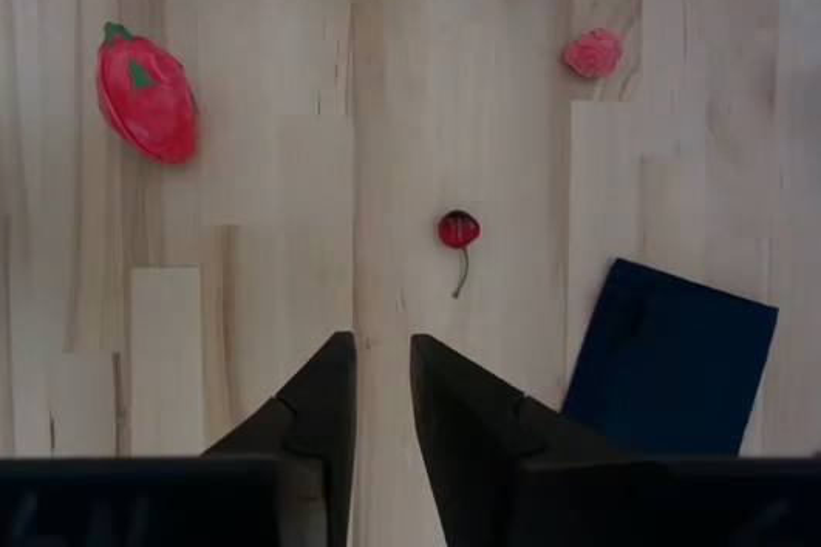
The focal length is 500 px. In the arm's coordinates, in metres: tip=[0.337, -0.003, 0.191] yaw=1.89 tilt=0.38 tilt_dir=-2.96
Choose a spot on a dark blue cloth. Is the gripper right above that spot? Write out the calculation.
Dark blue cloth: at (671, 359)
Spot straight below the gripper: (338, 315)
Error right in the image ≈ 0.211 m
Error up in the image ≈ -0.030 m
Image right, in the arm's axes = (cos(yaw), sin(yaw)) = (cos(1.89), sin(1.89)) = (-0.314, 0.949)
Image up, in the arm's axes = (-sin(yaw), cos(yaw)) = (-0.949, -0.314)
Move = error right × image right + error up × image up = 0.211 × (-0.314, 0.949) + (-0.030) × (-0.949, -0.314) = (-0.038, 0.210) m
Goal = tip + move = (0.337, -0.003) + (-0.038, 0.210) = (0.299, 0.207) m
Length of the move = √((-0.038)² + 0.210²) = 0.213 m
Lined up (within 0.02 m)? 0.213 ≥ 0.02, so no
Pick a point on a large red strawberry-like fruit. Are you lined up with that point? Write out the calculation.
Large red strawberry-like fruit: at (143, 88)
Spot straight below the gripper: (338, 315)
Error right in the image ≈ -0.102 m
Error up in the image ≈ 0.118 m
Image right, in the arm's axes = (cos(yaw), sin(yaw)) = (cos(1.89), sin(1.89)) = (-0.314, 0.949)
Image up, in the arm's axes = (-sin(yaw), cos(yaw)) = (-0.949, -0.314)
Move = error right × image right + error up × image up = -0.102 × (-0.314, 0.949) + 0.118 × (-0.949, -0.314) = (-0.080, -0.134) m
Goal = tip + move = (0.337, -0.003) + (-0.080, -0.134) = (0.257, -0.137) m
Length of the move = √((-0.080)² + (-0.134)²) = 0.156 m
Lined up (within 0.02 m)? 0.156 ≥ 0.02, so no
